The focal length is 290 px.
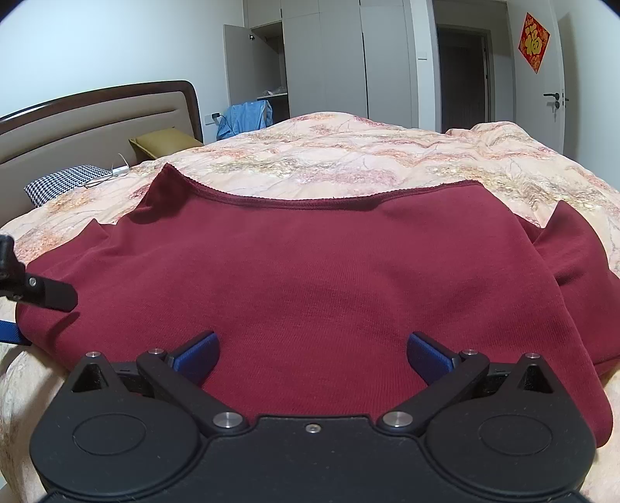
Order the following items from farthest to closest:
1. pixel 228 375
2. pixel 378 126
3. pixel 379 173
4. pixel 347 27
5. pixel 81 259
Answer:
1. pixel 347 27
2. pixel 378 126
3. pixel 379 173
4. pixel 81 259
5. pixel 228 375

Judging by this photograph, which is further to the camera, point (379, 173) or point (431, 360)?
point (379, 173)

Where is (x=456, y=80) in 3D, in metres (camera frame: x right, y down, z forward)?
(1.982, -2.591, 3.072)

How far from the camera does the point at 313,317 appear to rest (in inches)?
6.12

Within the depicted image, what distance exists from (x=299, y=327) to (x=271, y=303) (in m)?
0.03

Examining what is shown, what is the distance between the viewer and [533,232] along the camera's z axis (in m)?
0.19

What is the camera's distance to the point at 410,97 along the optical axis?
229.4 cm

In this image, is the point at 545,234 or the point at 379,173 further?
the point at 379,173

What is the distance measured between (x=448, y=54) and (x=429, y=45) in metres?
1.50

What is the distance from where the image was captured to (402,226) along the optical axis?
24.7 cm

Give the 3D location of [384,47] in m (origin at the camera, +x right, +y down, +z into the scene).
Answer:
(0.665, -2.055, 2.101)

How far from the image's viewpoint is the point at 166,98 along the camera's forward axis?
63.73 inches

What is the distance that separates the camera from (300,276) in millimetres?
189

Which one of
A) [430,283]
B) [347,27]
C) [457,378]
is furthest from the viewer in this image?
[347,27]

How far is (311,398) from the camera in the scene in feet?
0.37

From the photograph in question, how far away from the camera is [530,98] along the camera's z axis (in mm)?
1628

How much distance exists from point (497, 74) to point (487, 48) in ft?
1.45

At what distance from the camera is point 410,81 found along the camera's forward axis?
86.87 inches

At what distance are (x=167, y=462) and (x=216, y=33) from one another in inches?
126.42

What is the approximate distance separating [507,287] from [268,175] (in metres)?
0.45

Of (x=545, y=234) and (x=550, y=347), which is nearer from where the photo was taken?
(x=550, y=347)

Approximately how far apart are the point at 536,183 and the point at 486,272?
38.7cm

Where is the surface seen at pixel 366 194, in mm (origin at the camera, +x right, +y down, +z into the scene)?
(72, -99, 388)
